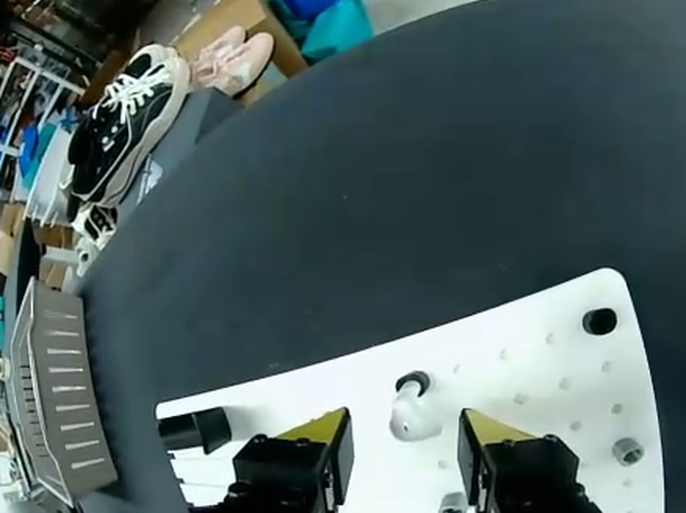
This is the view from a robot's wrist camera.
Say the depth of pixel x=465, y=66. Roughly 157 mm
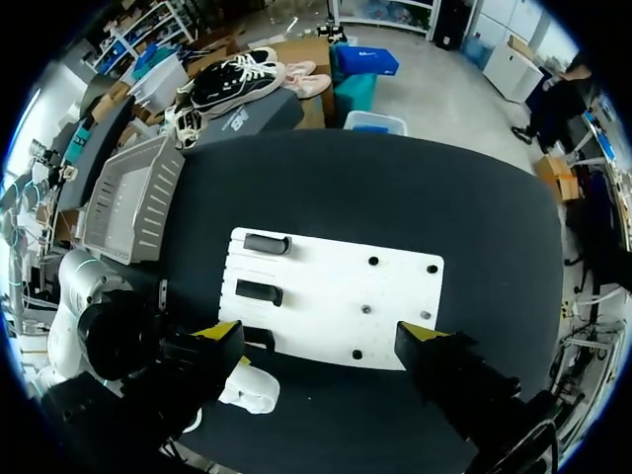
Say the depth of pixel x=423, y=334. Roughly 85 mm
